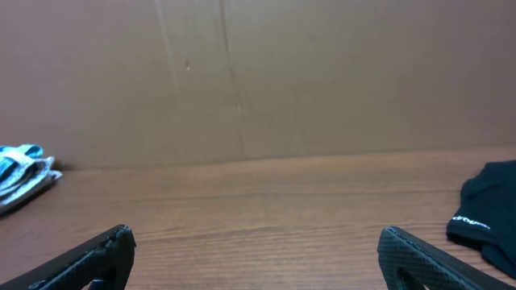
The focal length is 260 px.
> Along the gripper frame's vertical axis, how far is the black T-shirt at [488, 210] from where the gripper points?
The up/down offset of the black T-shirt at [488, 210] from the tool axis, in the gripper's own frame, is 6.2 inches down.
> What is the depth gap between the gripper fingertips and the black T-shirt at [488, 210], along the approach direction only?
Along the tool axis, the black T-shirt at [488, 210] sits beyond the tool tip by 8.4 inches.
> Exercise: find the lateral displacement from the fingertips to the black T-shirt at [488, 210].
Centering the tool tip on the black T-shirt at [488, 210] calls for a sideways translation of 12.4 inches to the right.
